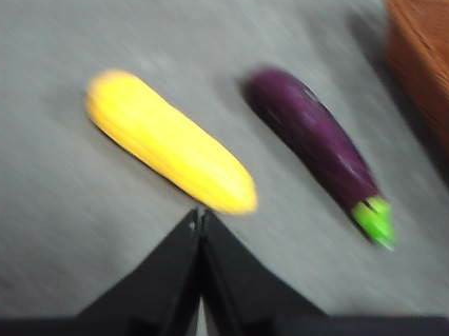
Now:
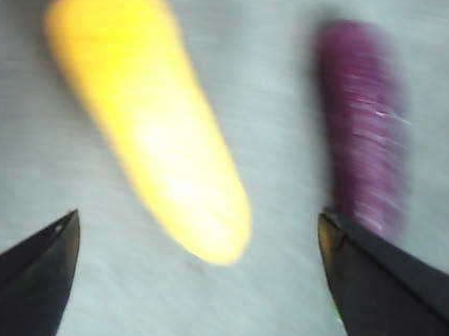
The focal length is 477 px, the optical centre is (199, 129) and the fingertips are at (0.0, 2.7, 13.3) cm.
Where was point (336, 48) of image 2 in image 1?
[266, 77]
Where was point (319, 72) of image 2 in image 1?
[258, 98]
